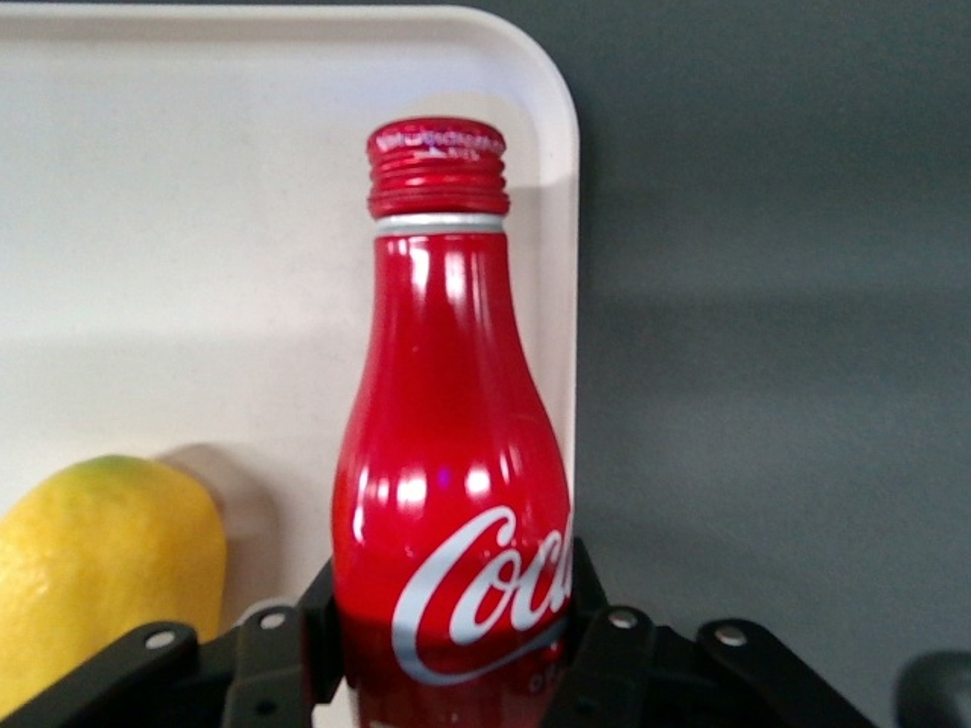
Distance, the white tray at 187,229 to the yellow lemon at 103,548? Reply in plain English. It comes to 8.8 centimetres.
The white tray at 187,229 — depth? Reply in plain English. It's about 16.7 centimetres away.
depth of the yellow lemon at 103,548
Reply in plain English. I'd estimate 13.7 centimetres.
